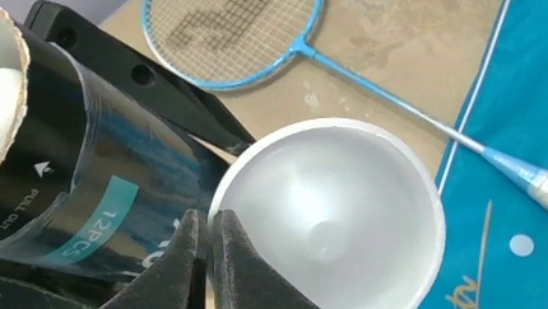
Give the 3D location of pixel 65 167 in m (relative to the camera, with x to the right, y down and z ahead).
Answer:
(-0.053, 0.003, 0.135)

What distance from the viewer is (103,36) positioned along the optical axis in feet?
0.691

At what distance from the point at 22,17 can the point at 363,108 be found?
45.5 centimetres

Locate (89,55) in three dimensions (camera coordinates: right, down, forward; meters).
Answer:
(-0.071, -0.038, 0.208)

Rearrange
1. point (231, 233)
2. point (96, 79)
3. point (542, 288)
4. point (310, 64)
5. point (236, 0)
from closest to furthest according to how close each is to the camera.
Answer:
1. point (231, 233)
2. point (96, 79)
3. point (542, 288)
4. point (310, 64)
5. point (236, 0)

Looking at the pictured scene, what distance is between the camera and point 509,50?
1.550 ft

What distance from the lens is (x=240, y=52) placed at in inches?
23.42

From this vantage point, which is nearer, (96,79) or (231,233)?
(231,233)

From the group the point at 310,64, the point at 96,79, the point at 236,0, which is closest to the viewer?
the point at 96,79

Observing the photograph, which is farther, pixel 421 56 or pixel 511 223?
pixel 421 56

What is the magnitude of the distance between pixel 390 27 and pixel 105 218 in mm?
449

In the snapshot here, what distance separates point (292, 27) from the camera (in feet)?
1.906

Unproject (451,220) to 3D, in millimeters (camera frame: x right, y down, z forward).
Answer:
(138, 52, 451)

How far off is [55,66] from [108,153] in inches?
1.10

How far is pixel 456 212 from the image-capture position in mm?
452

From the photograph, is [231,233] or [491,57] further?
[491,57]

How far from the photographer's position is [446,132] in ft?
1.553

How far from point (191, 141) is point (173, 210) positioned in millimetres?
34

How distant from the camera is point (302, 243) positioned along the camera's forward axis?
161 millimetres

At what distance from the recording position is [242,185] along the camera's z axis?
0.499ft

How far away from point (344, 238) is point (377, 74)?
1.287ft

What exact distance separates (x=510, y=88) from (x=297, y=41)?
0.203 metres

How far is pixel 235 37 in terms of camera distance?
60.5 cm
